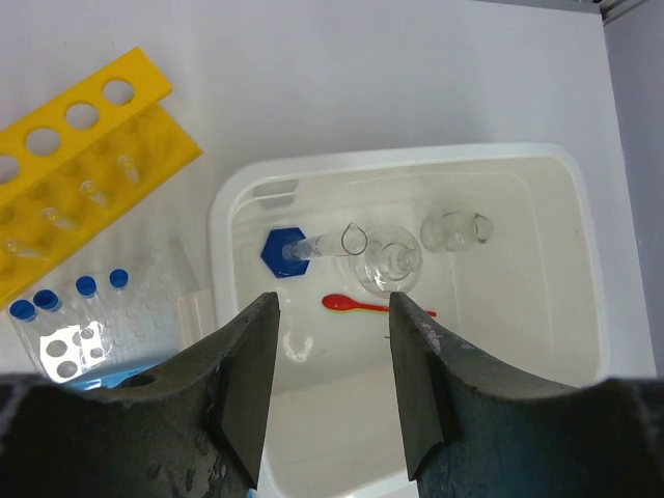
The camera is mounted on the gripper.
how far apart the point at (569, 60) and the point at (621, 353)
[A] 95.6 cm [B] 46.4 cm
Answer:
B
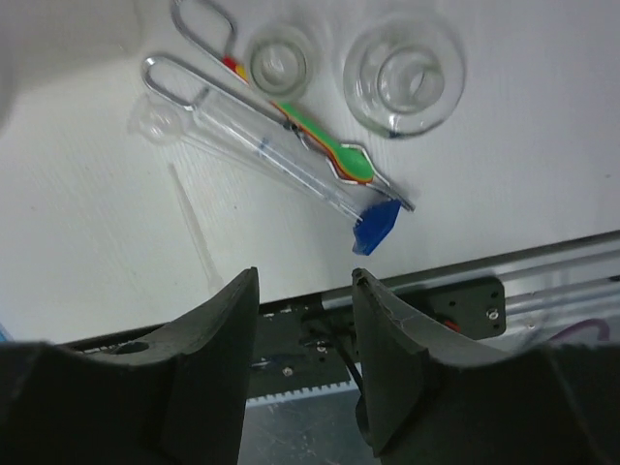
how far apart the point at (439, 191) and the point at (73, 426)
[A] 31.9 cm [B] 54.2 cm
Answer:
A
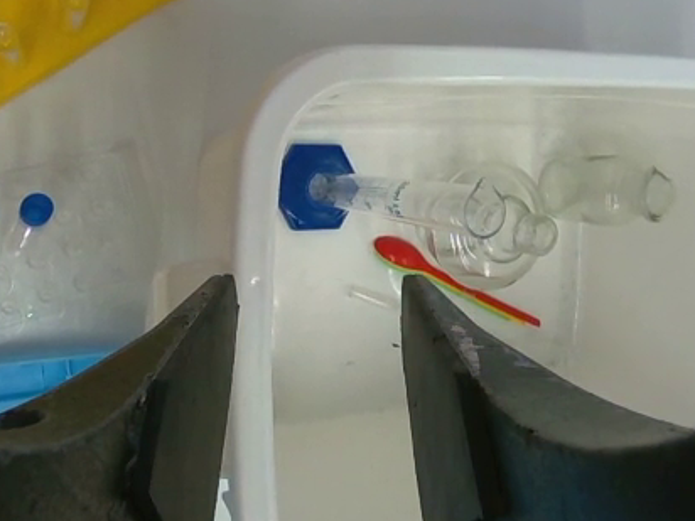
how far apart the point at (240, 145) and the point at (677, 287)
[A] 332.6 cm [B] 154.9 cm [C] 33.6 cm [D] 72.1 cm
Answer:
C
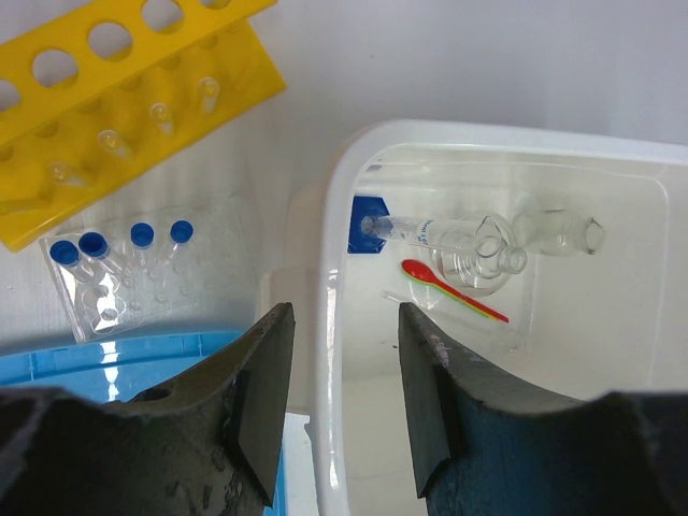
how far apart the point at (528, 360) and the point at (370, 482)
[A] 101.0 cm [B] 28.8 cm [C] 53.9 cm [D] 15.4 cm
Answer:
B
